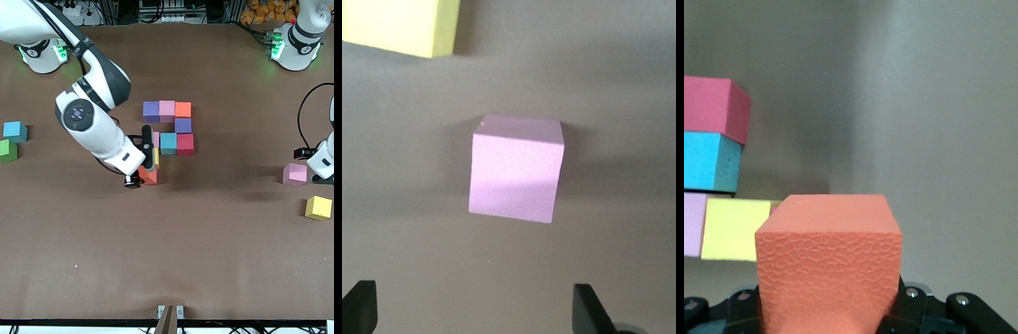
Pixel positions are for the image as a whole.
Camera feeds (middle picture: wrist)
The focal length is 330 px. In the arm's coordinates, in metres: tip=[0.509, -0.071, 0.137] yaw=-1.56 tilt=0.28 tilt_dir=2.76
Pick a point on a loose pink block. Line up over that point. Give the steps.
Loose pink block: at (517, 180)
Going straight down, the gripper lands at: (502, 189)
Offset right in the image ≈ 0.016 m
Offset up in the image ≈ 0.034 m
Image right, in the arm's axes = (cos(yaw), sin(yaw)) = (cos(-1.56), sin(-1.56)) = (0.011, -1.000)
Image up, in the arm's axes = (-sin(yaw), cos(yaw)) = (1.000, 0.011)
Move = offset right · image right + offset up · image up = 0.016 · (0.011, -1.000) + 0.034 · (1.000, 0.011) = (0.034, -0.016) m
Goal = tip + move = (0.509, -0.071) + (0.034, -0.016) = (0.543, -0.087) m
Distance to move = √(0.034² + (-0.016)²) = 0.038 m
Already lined up (within 0.02 m)? 0.038 ≥ 0.02, so no
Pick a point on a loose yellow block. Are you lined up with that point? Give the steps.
Loose yellow block: at (399, 8)
Going straight down, the gripper lands at: (502, 189)
Offset right in the image ≈ -0.054 m
Offset up in the image ≈ 0.142 m
Image right, in the arm's axes = (cos(yaw), sin(yaw)) = (cos(-1.56), sin(-1.56)) = (0.011, -1.000)
Image up, in the arm's axes = (-sin(yaw), cos(yaw)) = (1.000, 0.011)
Move = offset right · image right + offset up · image up = -0.054 · (0.011, -1.000) + 0.142 · (1.000, 0.011) = (0.141, 0.056) m
Goal = tip + move = (0.509, -0.071) + (0.141, 0.056) = (0.650, -0.015) m
Distance to move = √(0.141² + 0.056²) = 0.152 m
Lined up (within 0.02 m)? 0.152 ≥ 0.02, so no
